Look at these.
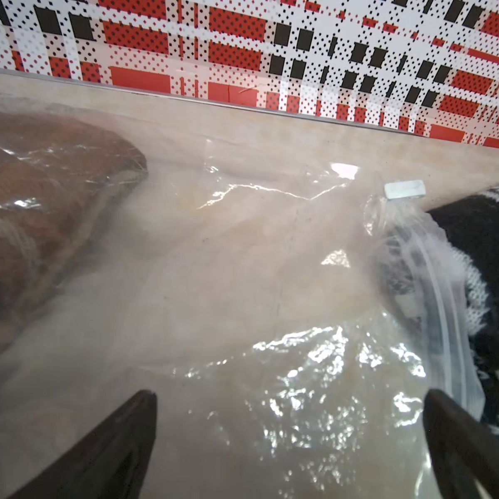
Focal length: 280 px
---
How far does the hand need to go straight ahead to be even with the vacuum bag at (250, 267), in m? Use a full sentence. The axial distance from the jaws to the vacuum bag at (250, 267) is 0.105 meters.
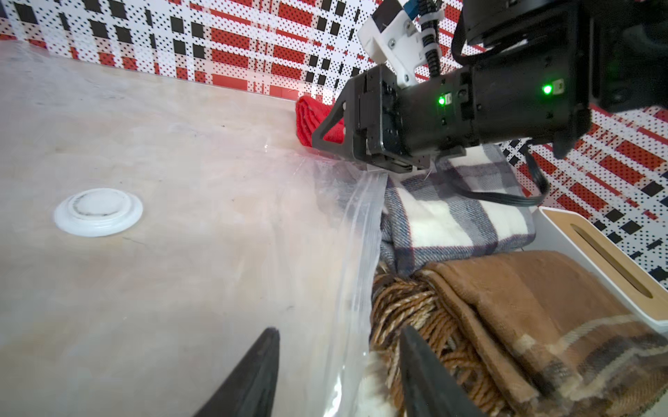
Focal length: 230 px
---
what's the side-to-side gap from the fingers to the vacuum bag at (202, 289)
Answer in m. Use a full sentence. In the left-right direction, the vacuum bag at (202, 289) is displaced from the claw by 0.111 meters left.
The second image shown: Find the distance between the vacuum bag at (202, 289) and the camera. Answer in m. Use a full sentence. The distance from the camera to the vacuum bag at (202, 289) is 0.195 meters.
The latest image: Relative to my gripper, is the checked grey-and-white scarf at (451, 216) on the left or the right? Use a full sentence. Compared with the jaws, the checked grey-and-white scarf at (451, 216) is off to the right.
